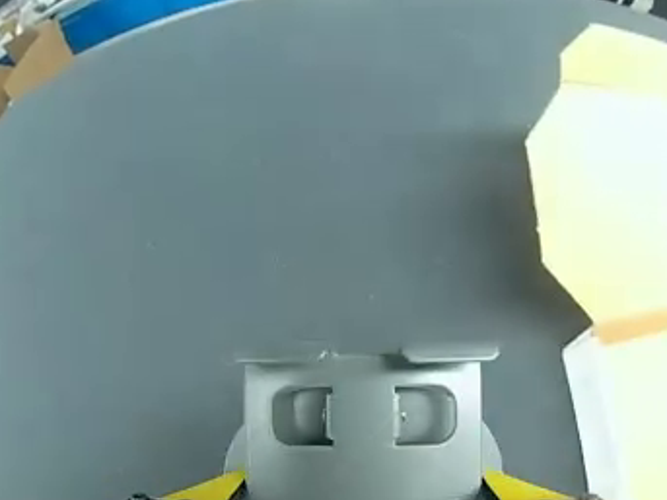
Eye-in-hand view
* **the surface at column 199, row 432 camera depth:** 0.221 m
* **closer one (the surface at column 551, row 419, the surface at column 174, row 170):** the surface at column 551, row 419
* **lens-to-surface at column 654, row 236 distance:** 0.187 m
* **spatial distance the surface at column 551, row 419 to the surface at column 226, row 372:** 0.201 m
* **range to the surface at column 199, row 456:** 0.214 m
